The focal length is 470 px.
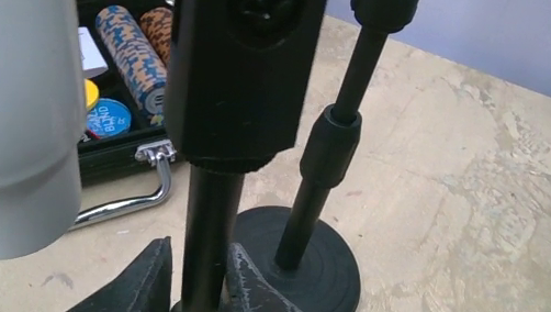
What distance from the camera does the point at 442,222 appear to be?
1.333 ft

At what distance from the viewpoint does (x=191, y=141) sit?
0.257ft

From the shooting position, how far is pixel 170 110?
0.079m

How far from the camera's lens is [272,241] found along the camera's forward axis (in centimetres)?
33.7

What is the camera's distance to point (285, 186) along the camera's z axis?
40.0 centimetres

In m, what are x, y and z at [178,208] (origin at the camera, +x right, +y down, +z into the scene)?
(-0.076, 0.041, 0.361)

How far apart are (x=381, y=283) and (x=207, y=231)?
0.273 m

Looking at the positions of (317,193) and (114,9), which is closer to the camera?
(317,193)

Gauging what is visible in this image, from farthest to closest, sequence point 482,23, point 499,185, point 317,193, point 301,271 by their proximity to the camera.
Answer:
1. point 482,23
2. point 499,185
3. point 301,271
4. point 317,193

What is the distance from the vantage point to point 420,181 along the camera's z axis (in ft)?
1.435

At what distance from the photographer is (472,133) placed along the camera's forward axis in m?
0.506

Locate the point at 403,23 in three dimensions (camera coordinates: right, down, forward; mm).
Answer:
(49, -51, 193)

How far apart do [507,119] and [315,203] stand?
35.5 cm

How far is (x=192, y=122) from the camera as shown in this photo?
0.075 m

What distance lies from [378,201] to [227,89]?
350 millimetres

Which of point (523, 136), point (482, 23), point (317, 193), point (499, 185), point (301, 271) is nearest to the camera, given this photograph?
point (317, 193)

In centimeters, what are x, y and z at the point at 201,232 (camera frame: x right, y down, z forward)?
(-1.7, 1.7, 10.4)

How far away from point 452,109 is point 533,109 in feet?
0.335

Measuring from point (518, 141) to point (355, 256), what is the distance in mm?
255

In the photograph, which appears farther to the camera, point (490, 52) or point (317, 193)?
point (490, 52)

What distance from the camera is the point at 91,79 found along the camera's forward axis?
1.382 feet

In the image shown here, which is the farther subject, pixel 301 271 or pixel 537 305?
pixel 537 305

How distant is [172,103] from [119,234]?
0.280 m
